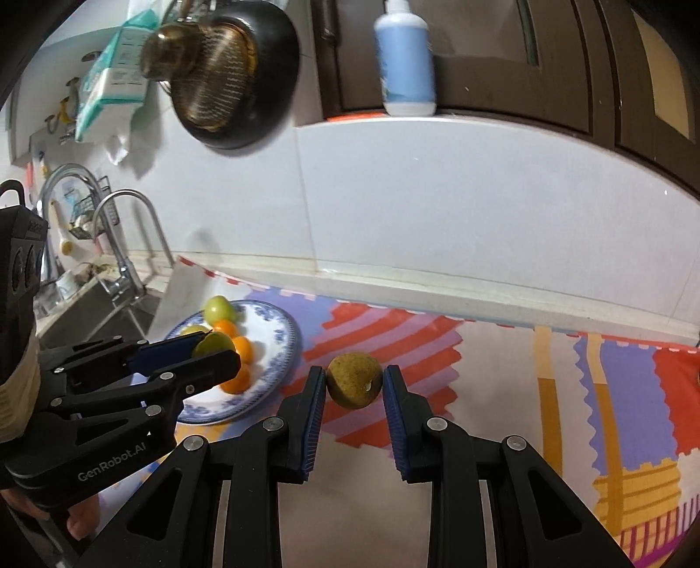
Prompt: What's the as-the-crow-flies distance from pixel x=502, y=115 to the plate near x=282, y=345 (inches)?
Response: 15.5 inches

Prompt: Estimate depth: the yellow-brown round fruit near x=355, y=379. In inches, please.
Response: 4.5 inches

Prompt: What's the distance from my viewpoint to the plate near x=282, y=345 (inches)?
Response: 12.5 inches

